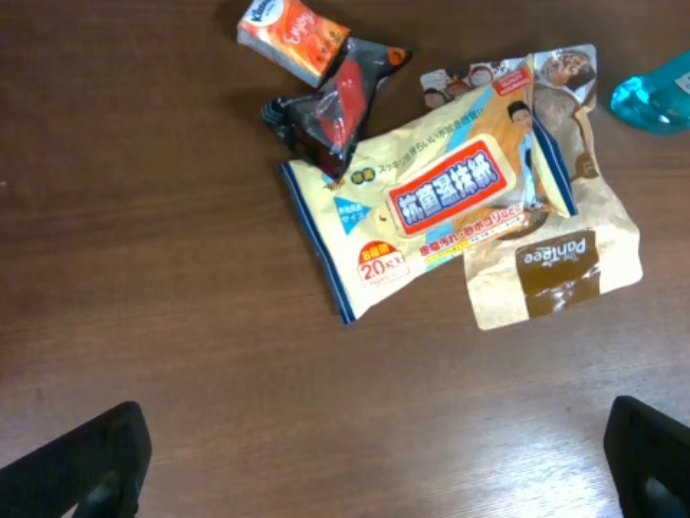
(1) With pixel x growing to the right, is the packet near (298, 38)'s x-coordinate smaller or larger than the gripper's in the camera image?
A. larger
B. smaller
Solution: B
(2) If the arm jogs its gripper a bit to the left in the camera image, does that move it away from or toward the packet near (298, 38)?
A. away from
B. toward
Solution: B
